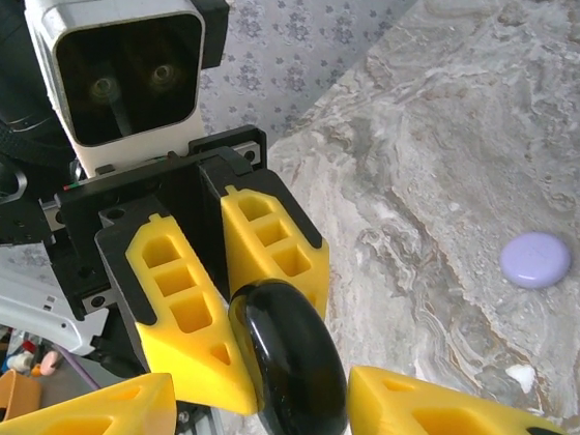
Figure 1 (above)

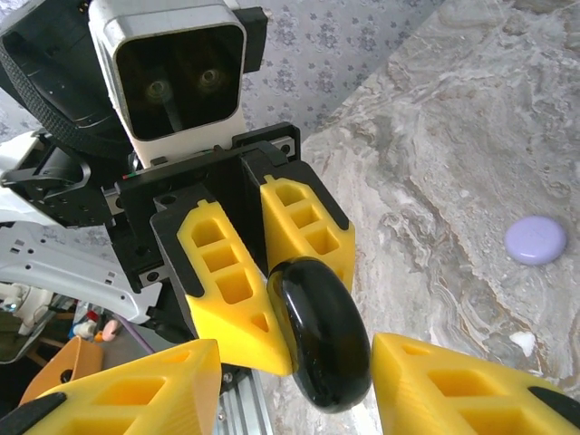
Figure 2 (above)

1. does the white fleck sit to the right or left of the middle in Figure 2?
Right.
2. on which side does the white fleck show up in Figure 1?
Right.
